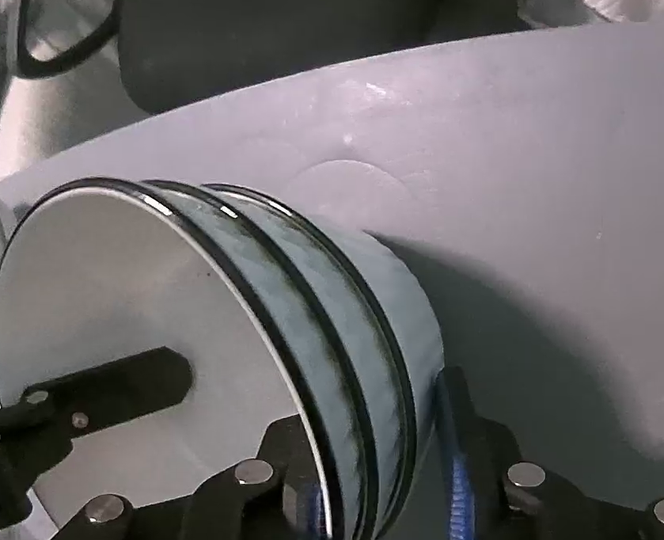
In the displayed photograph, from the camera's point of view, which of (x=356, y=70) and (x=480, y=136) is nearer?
(x=480, y=136)

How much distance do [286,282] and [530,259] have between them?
0.264ft

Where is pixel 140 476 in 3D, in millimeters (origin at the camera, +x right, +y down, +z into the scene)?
(-65, 68, 144)

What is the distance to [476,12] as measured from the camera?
619 millimetres

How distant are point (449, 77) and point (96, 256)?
0.12 m

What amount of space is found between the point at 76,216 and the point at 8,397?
7.2 cm

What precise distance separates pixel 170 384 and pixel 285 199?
0.257 feet

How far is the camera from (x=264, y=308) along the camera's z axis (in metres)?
0.08

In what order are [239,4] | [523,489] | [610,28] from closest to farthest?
[523,489] < [610,28] < [239,4]

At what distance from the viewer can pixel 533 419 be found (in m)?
0.14

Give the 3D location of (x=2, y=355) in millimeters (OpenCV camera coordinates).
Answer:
(-100, 26, 121)

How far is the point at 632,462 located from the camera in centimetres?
12.1

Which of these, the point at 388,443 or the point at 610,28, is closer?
the point at 388,443

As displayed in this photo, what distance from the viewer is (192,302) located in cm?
14.4

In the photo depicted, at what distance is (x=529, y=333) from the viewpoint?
13.6 cm

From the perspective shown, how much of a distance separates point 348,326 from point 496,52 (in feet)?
0.32

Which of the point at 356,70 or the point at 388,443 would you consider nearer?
the point at 388,443

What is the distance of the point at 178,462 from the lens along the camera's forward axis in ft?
0.50

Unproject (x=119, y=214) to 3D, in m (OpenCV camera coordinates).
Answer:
(-0.053, -0.013, 0.112)

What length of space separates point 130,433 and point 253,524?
0.09 m

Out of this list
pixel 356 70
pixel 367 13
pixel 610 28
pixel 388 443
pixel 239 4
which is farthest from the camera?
pixel 239 4

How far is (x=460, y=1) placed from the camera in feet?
2.08

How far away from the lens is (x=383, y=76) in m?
0.15
